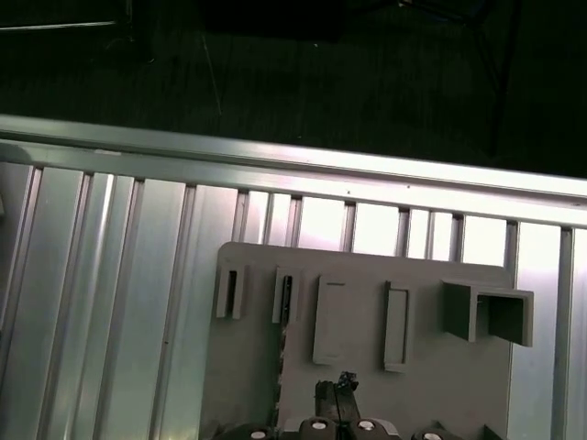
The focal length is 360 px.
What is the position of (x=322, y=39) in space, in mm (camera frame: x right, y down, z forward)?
(91, -584, 1144)

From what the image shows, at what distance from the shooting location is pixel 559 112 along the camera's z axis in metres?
1.098

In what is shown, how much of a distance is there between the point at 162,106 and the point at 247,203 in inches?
39.52

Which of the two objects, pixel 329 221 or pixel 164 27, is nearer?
pixel 329 221

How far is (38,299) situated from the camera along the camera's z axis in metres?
0.261

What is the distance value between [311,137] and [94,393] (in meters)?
0.959

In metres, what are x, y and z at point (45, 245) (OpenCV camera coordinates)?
(-0.182, 0.016, 0.264)

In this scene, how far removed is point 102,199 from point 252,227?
4.51 inches

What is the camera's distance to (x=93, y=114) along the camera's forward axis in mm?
1131

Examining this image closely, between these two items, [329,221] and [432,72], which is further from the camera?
[432,72]

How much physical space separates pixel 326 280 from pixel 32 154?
0.784ft

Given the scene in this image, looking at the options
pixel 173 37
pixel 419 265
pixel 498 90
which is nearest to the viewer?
pixel 419 265

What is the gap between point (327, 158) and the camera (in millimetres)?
268

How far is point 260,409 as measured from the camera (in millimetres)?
249

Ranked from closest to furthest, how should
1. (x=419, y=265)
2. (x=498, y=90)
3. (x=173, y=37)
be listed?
(x=419, y=265)
(x=498, y=90)
(x=173, y=37)

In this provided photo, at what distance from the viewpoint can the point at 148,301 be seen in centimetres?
26.1

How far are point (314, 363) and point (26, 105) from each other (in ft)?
4.351

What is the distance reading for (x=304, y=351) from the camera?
251mm

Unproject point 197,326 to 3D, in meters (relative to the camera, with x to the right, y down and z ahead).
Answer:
(-0.069, 0.074, 0.259)

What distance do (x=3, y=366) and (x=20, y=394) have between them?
2.4cm

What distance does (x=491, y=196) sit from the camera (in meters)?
0.267

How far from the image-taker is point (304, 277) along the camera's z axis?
0.255 meters

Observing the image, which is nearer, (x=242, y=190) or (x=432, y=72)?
(x=242, y=190)
